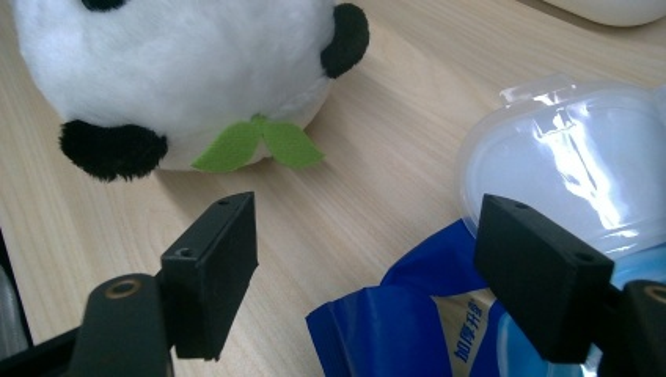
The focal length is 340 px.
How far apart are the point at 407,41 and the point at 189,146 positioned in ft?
0.531

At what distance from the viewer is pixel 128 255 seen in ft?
0.551

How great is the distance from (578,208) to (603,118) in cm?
3.6

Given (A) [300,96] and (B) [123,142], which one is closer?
(B) [123,142]

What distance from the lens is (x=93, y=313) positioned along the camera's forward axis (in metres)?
0.054

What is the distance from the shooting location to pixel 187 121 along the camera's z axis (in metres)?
0.129

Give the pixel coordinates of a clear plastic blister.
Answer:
(581,165)

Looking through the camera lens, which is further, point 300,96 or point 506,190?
point 300,96

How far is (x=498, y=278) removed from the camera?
9.7 cm

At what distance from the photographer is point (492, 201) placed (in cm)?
9.0

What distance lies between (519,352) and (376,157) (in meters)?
0.110

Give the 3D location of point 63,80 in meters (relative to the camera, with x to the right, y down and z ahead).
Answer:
(-0.094, -0.038, 0.118)

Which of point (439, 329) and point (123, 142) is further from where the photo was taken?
point (123, 142)

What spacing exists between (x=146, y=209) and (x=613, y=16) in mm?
287

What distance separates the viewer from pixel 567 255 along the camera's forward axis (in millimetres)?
66

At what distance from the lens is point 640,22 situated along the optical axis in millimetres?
201

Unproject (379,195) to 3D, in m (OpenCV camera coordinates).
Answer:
(0.023, 0.004, 0.170)

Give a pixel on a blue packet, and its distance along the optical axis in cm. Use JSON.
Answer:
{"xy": [407, 313], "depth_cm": 9.6}

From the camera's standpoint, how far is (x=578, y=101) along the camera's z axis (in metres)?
0.126
